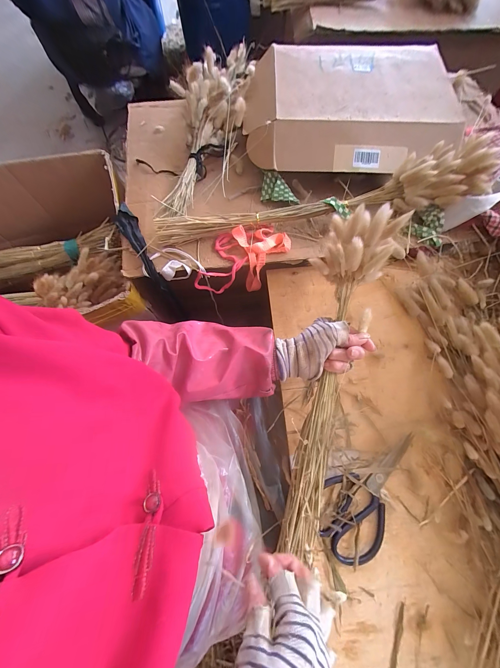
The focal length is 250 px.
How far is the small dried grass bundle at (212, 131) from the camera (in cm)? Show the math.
Endpoints: (210, 46), (170, 216)
Real size ≈ 35.6 cm
Size in the image = √((210 - 170)² + (216 - 46)²) = 175 px
Depth = focal length × real size / size in the image = 250 × 35.6 / 175 = 50.9 cm
